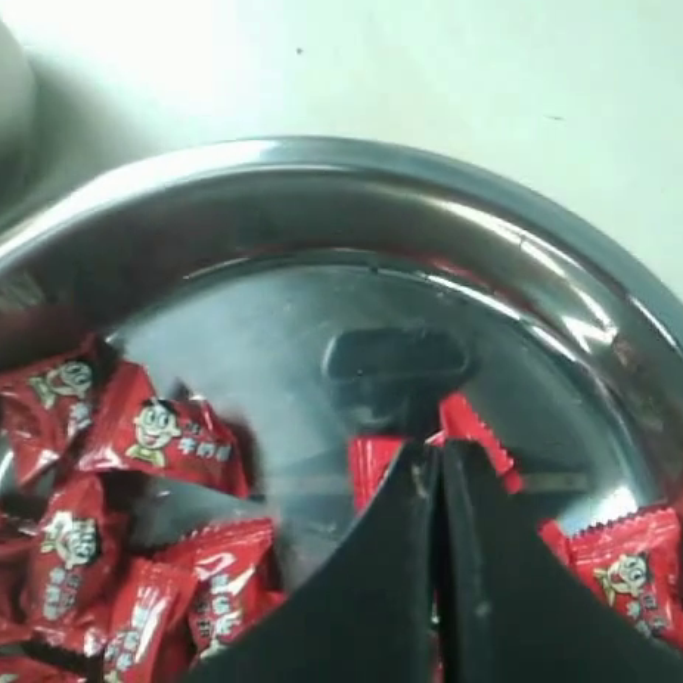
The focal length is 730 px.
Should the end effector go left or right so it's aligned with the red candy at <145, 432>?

left

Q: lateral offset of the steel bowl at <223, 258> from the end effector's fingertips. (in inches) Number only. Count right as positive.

-2.3

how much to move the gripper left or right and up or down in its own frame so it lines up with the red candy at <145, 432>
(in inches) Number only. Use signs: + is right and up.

-2.8, -0.8

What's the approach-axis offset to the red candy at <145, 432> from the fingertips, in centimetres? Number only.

5.4

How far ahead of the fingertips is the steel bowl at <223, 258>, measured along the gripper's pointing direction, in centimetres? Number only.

8.6

